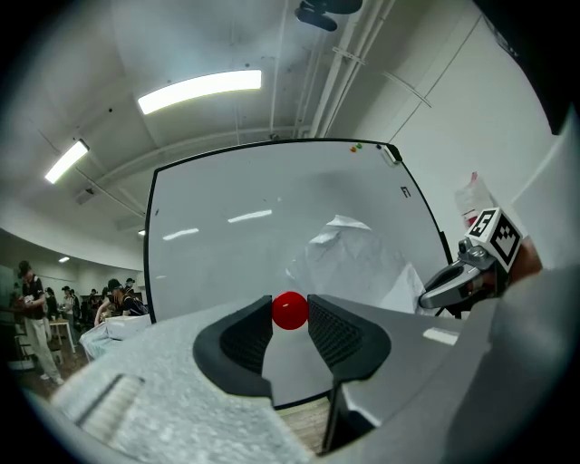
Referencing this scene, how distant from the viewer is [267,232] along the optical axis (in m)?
0.375

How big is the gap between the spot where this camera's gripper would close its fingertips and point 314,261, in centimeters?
26.3

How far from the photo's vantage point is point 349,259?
0.376 m

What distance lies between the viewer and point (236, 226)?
377mm

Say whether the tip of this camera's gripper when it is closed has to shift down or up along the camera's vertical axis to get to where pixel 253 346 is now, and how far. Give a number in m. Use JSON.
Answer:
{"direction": "down", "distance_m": 0.021}

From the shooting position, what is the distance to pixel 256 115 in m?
1.753

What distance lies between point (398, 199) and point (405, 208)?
0.051 metres

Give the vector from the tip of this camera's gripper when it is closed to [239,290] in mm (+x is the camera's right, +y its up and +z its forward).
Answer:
(-138, -103, 215)

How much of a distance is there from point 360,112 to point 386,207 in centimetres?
183.8

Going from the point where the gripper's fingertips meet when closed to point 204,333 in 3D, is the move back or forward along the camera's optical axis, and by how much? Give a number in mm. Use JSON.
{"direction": "back", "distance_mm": 61}

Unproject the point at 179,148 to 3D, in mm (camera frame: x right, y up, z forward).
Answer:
(-1915, 1431, 1778)

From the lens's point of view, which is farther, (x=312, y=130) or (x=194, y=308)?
(x=312, y=130)

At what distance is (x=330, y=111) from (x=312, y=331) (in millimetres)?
2123

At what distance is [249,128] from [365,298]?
2.668 m

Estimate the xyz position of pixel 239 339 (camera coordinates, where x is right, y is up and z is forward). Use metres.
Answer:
(-0.027, -0.059, 0.060)

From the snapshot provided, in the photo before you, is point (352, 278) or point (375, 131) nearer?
point (352, 278)

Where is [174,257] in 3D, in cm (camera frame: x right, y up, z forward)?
(-33.9, -8.1, 32.7)

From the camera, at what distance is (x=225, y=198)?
0.401m

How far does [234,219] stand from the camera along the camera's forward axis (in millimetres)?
382

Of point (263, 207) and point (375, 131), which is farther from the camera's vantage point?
point (375, 131)

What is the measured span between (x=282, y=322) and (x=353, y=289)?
0.957 ft

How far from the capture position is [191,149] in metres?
1.911

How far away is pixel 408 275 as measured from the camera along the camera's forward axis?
14.83 inches

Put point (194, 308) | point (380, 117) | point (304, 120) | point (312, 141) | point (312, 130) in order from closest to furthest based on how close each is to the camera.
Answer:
point (194, 308), point (312, 141), point (380, 117), point (312, 130), point (304, 120)

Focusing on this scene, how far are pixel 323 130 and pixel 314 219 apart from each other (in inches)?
75.06

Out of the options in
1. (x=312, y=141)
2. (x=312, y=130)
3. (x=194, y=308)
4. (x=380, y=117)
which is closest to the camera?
(x=194, y=308)

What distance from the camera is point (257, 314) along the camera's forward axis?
0.080m
